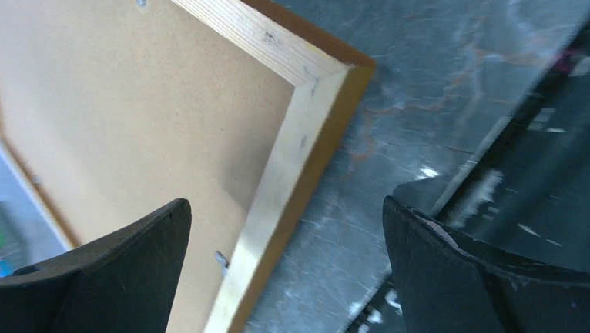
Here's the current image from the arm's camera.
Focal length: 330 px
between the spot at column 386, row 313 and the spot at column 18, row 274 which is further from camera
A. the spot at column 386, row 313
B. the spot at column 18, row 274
A
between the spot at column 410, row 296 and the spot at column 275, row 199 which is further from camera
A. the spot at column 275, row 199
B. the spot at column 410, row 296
A
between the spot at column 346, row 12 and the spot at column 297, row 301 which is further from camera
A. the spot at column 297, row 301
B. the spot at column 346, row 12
A
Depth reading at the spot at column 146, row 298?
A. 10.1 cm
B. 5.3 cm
A
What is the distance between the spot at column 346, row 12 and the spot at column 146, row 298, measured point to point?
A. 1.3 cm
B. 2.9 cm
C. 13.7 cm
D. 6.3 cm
C
